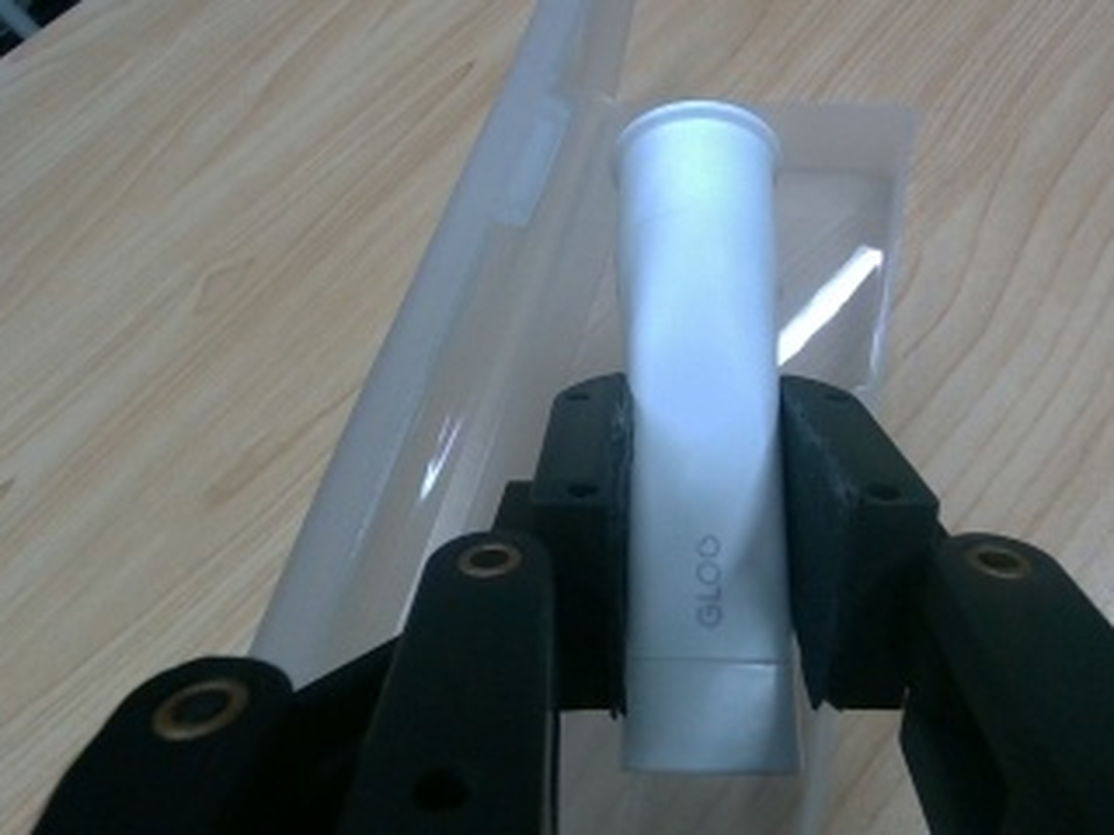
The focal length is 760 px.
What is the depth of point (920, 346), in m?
0.163
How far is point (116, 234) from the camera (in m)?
0.235
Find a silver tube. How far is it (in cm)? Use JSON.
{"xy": [697, 433], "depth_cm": 9.4}
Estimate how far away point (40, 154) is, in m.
0.264
